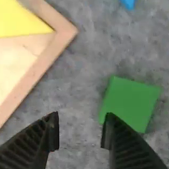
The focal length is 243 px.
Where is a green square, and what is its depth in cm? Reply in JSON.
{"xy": [130, 102], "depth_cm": 17.0}
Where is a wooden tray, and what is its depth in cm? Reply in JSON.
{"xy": [61, 41], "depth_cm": 16.1}
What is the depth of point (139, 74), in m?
0.18
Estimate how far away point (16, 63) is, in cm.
16.6
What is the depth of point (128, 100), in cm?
16.9
